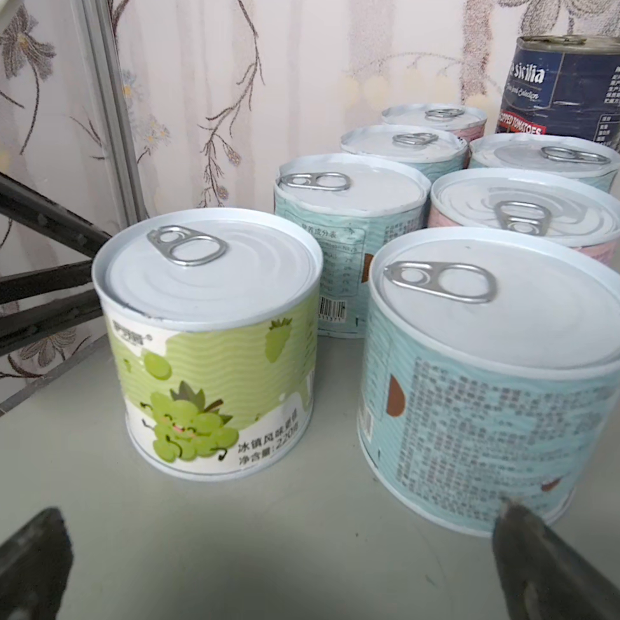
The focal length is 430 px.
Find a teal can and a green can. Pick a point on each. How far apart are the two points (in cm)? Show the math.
Teal can: at (500, 376), depth ≈ 10.2 cm
Green can: at (215, 344), depth ≈ 11.6 cm
Offset across the image ≈ 7.0 cm
Depth offset = 11.6 − 10.2 = 1.4 cm
Distance = √(offset across the image² + depth offset²) = √(7.0² + 1.4²) = 7.1 cm
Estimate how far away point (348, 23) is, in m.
0.497
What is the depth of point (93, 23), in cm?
65.0
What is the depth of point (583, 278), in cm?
13.2
